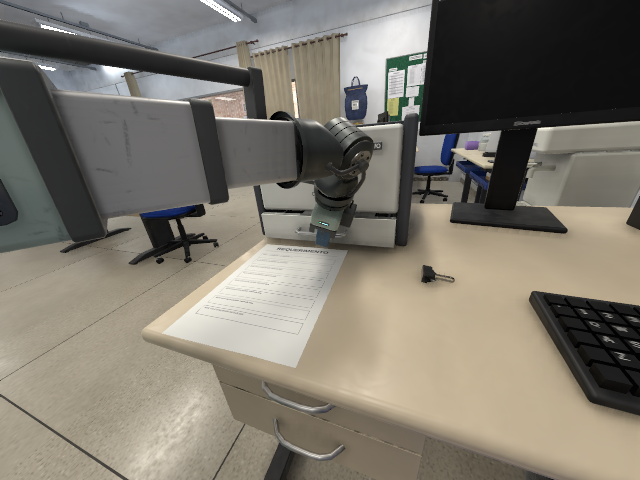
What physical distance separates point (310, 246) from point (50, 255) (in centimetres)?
361.9

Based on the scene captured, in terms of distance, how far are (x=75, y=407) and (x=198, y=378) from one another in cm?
50.0

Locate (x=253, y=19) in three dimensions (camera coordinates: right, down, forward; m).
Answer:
(-1.274, -4.225, 4.352)

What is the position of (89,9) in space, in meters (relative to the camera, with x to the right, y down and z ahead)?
(-3.958, -3.958, 3.900)

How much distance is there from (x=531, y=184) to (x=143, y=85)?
8.384m

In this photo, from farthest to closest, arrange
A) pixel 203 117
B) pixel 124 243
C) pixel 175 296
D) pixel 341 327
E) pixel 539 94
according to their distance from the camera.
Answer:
pixel 124 243 → pixel 175 296 → pixel 539 94 → pixel 341 327 → pixel 203 117

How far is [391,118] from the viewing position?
4371 mm

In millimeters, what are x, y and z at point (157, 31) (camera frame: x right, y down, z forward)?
(-3439, -4413, 4807)

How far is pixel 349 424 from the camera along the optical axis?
324 millimetres

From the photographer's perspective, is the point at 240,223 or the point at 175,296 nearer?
the point at 175,296

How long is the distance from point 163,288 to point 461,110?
2098mm

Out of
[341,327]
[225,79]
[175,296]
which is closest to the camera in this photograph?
[225,79]

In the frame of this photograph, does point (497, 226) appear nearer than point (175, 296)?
Yes

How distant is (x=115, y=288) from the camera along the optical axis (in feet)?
5.980

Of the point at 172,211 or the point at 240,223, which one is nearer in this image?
the point at 172,211

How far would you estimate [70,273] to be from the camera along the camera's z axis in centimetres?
211.9

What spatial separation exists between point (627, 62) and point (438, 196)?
339.7 centimetres

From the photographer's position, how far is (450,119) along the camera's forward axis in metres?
0.560

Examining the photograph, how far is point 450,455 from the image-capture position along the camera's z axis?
2.438ft

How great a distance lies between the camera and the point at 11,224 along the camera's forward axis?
122 millimetres

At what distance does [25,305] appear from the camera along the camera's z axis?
1.703 metres

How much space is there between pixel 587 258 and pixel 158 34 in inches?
296.31

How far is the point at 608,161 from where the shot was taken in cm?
76.7
